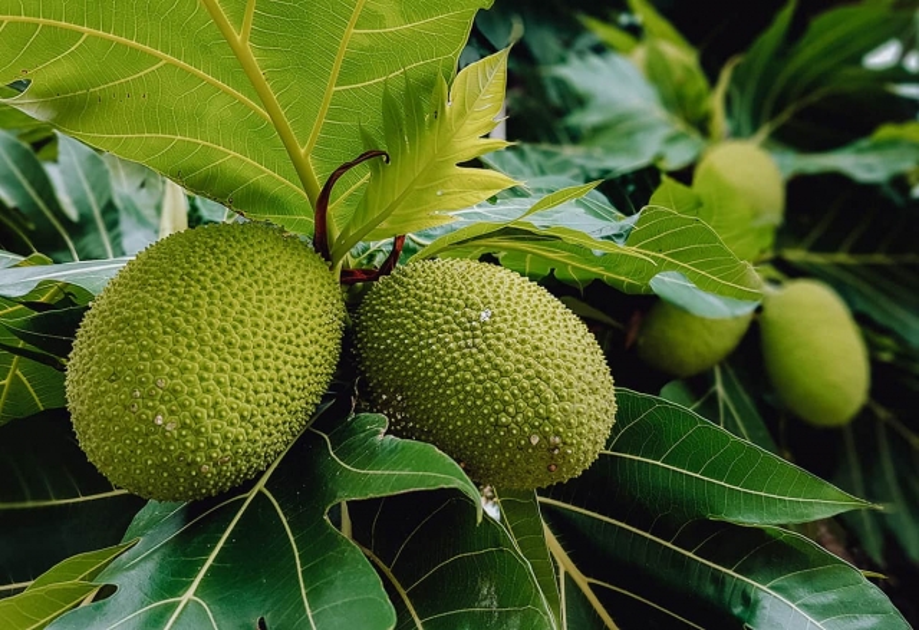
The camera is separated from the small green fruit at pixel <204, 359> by 630 millimeters.
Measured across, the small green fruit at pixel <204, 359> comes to 119 millimeters.
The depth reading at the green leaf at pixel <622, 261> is 755 millimeters.
